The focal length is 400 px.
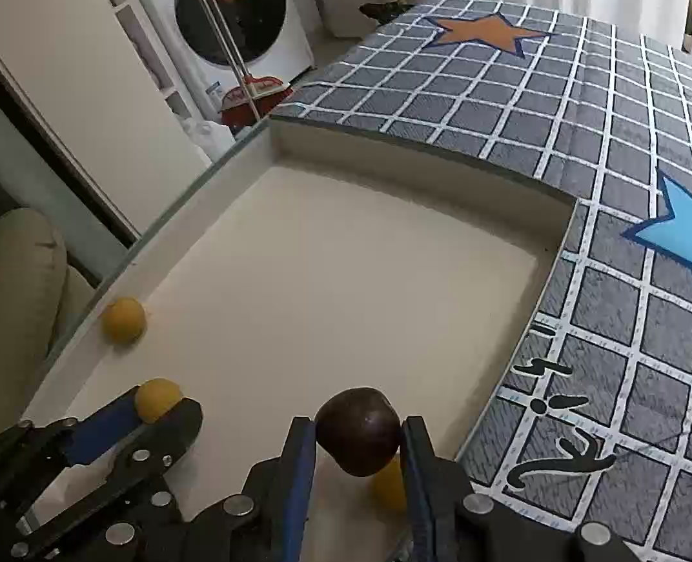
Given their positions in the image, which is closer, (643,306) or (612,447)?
(612,447)

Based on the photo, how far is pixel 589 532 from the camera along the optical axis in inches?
2.20

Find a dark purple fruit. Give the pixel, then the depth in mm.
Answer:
(358, 430), 112 mm

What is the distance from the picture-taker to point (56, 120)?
61.2cm

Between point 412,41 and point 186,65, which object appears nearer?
point 412,41

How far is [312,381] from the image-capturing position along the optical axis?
0.582 ft

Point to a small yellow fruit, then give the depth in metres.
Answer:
(389, 486), 0.127 metres

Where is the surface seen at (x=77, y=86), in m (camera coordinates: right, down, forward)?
(-0.555, -0.429, 0.617)

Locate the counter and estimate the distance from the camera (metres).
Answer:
(590, 103), 0.259 metres

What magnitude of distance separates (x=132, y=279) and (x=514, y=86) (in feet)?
1.069

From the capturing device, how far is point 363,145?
0.764ft

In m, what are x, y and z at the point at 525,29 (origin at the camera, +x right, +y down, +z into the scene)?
(0.202, -0.302, 0.361)

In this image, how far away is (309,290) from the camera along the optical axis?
8.17 inches

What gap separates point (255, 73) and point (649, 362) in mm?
1514

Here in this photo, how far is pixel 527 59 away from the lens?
12.43 inches

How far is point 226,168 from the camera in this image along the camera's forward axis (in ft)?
0.822

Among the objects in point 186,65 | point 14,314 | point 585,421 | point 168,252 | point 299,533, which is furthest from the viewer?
point 186,65

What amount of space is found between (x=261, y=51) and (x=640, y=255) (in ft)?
4.886

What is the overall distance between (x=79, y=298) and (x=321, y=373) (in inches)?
22.00

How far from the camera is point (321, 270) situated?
214 millimetres
